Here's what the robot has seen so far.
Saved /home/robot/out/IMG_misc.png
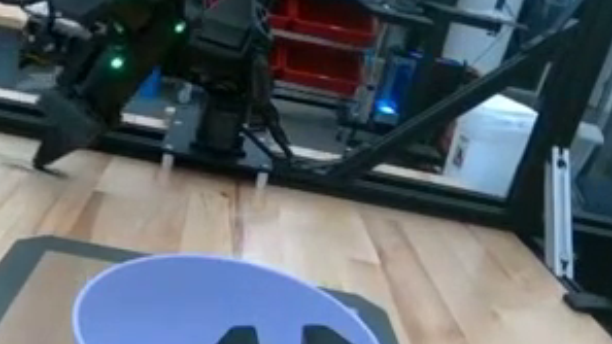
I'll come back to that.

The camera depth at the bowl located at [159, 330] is 0.355 m.
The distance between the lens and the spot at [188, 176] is 0.725 m.
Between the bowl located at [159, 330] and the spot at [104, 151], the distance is 0.428 m.
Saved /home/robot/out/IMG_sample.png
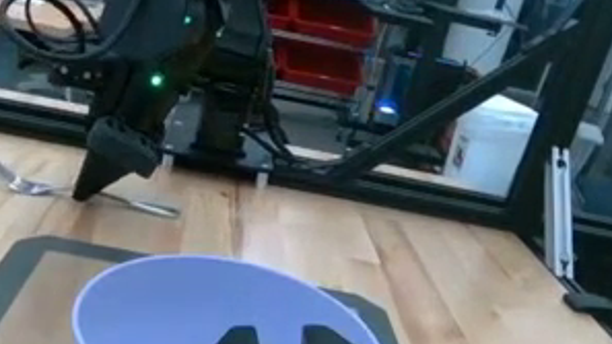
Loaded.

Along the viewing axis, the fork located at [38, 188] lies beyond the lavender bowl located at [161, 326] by 0.239 m.
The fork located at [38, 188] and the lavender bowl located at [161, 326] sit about 0.301 m from each other.
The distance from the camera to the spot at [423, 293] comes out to 0.586 m.
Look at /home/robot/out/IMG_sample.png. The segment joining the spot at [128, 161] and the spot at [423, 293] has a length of 0.274 m.
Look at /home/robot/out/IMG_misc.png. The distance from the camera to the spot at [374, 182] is 0.810 m.
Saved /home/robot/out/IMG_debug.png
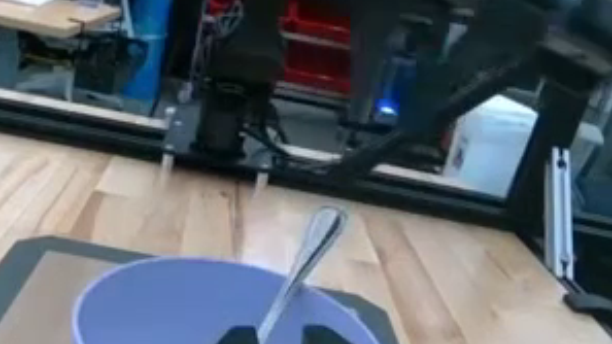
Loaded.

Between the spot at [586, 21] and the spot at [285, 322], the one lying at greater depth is the spot at [285, 322].
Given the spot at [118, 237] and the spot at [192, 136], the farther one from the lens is the spot at [192, 136].
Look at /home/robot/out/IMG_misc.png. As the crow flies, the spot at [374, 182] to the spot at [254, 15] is 0.243 m.
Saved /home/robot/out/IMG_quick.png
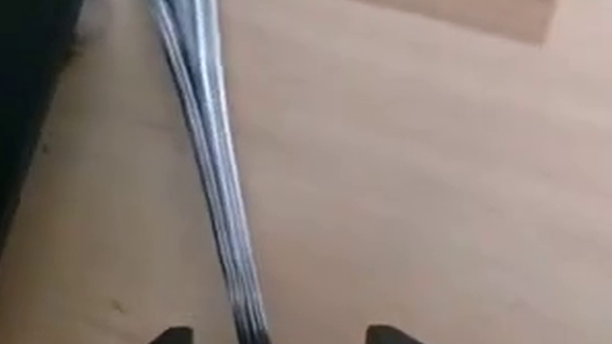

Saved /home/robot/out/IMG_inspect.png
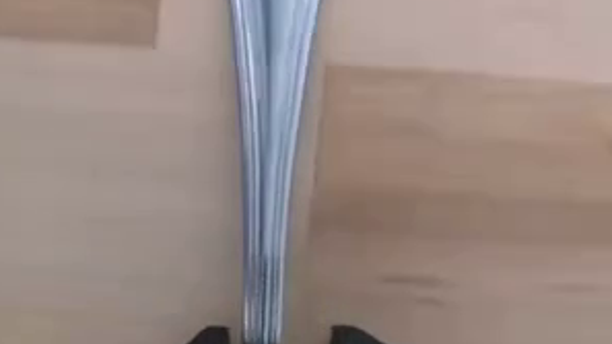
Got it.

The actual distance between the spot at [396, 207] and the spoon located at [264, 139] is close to 0.024 m.
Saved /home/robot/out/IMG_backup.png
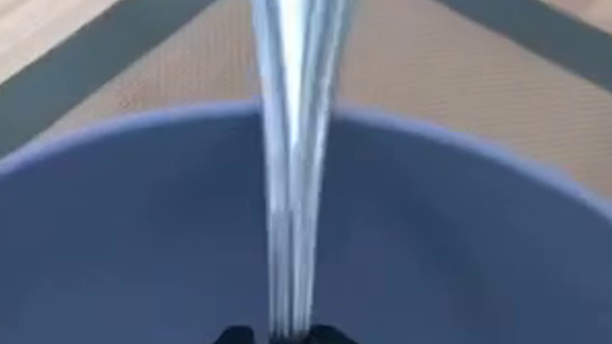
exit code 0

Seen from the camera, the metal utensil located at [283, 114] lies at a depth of 0.106 m.
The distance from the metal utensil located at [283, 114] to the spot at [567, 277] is 0.051 m.
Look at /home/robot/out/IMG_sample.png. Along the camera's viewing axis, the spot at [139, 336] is 0.342 m out.
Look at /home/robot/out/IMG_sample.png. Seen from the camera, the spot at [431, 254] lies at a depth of 0.682 m.
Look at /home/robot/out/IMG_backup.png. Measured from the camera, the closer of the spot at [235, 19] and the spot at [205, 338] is the spot at [205, 338].
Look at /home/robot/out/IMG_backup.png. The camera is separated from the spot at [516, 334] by 0.118 m.
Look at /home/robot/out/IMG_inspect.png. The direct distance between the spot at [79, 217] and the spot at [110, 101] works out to 0.020 m.
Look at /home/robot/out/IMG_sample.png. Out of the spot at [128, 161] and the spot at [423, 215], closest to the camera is the spot at [128, 161].
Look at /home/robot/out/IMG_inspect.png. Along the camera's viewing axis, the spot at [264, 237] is 0.108 m out.
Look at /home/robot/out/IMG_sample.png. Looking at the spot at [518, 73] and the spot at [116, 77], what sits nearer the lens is the spot at [116, 77].
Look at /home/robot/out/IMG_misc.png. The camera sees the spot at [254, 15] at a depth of 0.701 m.
